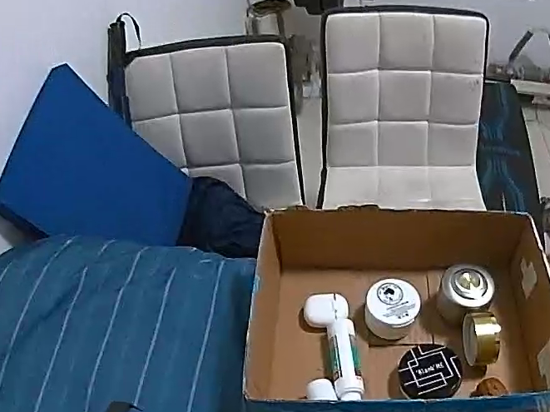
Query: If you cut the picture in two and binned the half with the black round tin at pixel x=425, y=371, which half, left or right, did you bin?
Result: Right.
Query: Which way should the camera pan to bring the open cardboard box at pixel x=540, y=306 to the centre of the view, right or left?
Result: Right.
